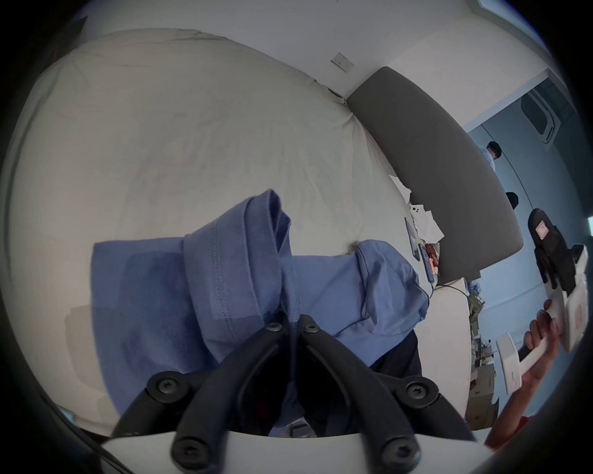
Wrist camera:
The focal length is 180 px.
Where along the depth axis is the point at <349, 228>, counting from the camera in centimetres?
32
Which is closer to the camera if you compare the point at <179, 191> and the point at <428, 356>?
point at <179, 191>
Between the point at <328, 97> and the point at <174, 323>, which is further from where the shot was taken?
point at <328, 97>
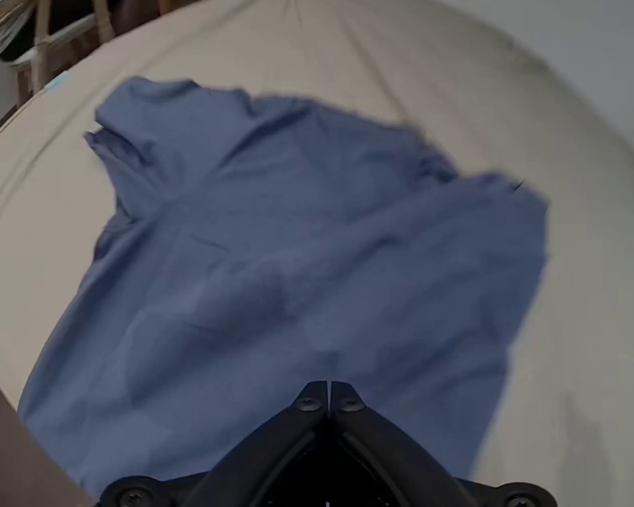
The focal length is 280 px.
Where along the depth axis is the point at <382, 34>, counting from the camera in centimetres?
39
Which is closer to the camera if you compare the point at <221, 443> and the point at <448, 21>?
point at <221, 443>
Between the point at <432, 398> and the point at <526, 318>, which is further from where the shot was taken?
point at <526, 318>
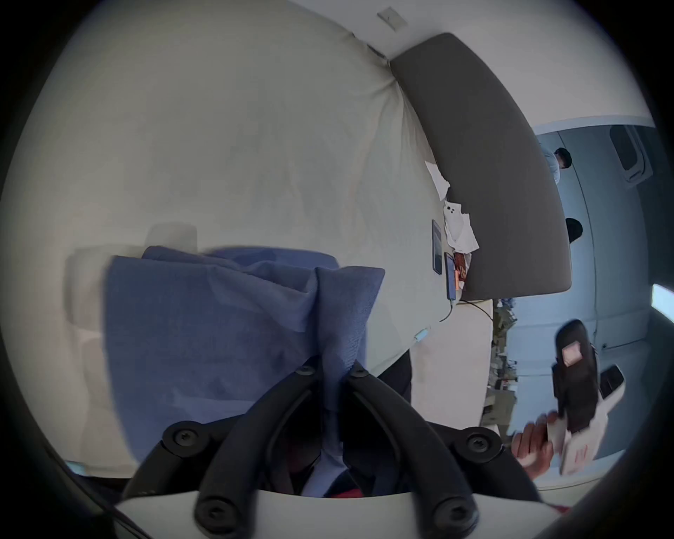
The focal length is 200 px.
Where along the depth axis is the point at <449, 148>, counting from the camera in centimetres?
69
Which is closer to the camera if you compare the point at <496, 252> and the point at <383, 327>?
point at <383, 327>
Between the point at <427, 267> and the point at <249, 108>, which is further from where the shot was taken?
point at <427, 267>
